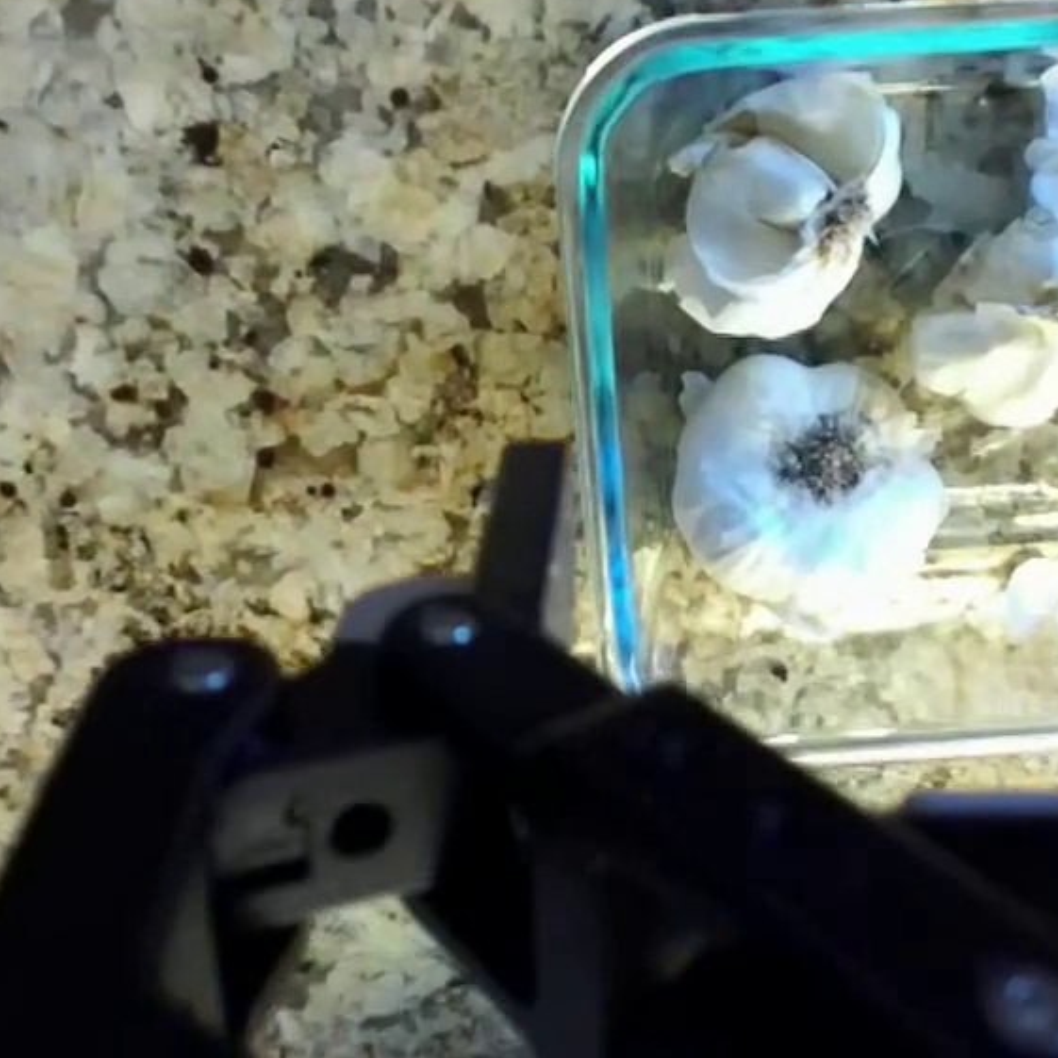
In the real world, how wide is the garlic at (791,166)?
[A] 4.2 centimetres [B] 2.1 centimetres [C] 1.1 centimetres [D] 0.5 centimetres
[A] 4.2 centimetres
